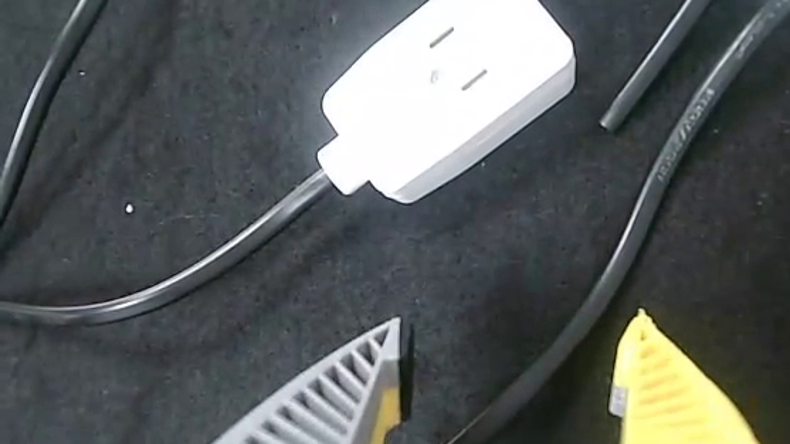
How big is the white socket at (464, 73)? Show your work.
Real size ≈ 5.7 cm
Edge pixels: (330, 181), (545, 9)
Apparent size = √((545 − 330)² + (181 − 9)²) = 275 px
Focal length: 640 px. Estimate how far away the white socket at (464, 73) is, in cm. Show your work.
Depth = focal length × real size / apparent size = 640 × 5.7 / 275 = 13.3 cm
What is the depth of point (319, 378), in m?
0.10
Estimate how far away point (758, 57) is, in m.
0.14
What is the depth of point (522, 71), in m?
0.13
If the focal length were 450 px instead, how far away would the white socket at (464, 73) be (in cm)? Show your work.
Depth = focal length × real size / apparent size = 450 × 5.7 / 275 = 9.3 cm
